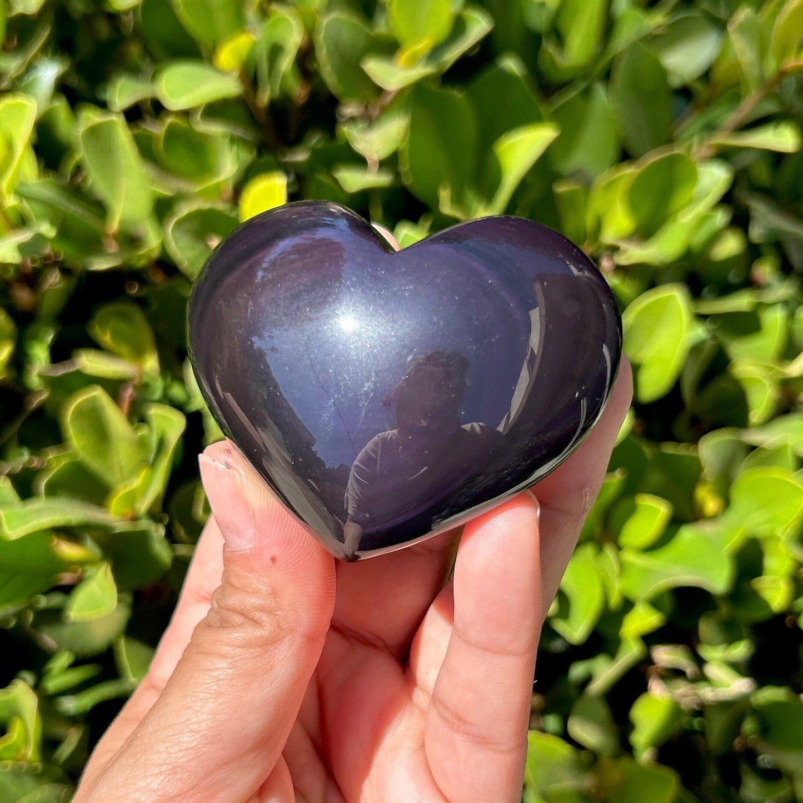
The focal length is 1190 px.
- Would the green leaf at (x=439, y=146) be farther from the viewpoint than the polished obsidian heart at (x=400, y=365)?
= Yes
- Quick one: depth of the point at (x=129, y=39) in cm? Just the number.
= 29.6
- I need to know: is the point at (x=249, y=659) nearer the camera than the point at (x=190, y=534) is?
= Yes
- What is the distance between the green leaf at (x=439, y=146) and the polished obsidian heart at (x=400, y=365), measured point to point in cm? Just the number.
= 6.8
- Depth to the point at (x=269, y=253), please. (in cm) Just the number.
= 20.9
